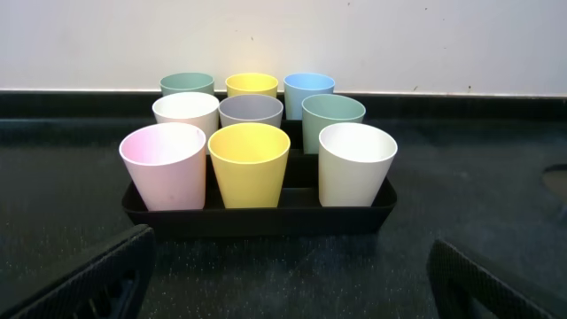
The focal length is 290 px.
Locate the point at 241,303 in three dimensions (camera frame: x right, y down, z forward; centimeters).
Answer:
(-3.1, 11.8, 23.6)

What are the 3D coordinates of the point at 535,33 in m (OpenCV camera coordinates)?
(0.453, -0.224, 0.502)

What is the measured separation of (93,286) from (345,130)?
289 mm

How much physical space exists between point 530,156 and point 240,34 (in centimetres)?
51.9

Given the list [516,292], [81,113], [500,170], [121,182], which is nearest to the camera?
[516,292]

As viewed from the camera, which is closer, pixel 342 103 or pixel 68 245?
pixel 68 245

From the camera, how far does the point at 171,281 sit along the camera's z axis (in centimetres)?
24.9

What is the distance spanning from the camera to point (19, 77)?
49.8cm

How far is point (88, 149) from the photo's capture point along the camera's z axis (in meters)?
0.422

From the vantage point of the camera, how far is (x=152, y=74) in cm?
50.9

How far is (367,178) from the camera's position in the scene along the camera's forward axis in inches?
10.84

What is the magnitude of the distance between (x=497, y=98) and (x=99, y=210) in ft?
2.279

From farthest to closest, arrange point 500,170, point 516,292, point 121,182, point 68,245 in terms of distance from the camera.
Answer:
point 500,170 > point 121,182 > point 68,245 > point 516,292

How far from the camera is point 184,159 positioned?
252 millimetres

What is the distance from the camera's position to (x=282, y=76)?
1.716 ft

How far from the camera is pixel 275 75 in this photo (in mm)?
521

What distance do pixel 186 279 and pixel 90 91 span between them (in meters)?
0.420

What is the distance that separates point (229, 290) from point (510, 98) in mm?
632

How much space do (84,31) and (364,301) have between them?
559mm

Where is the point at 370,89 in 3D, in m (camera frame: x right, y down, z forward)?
(0.176, -0.134, 0.545)

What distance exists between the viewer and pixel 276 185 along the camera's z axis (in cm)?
28.2

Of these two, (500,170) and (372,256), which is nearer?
(372,256)

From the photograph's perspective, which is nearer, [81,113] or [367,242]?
[367,242]
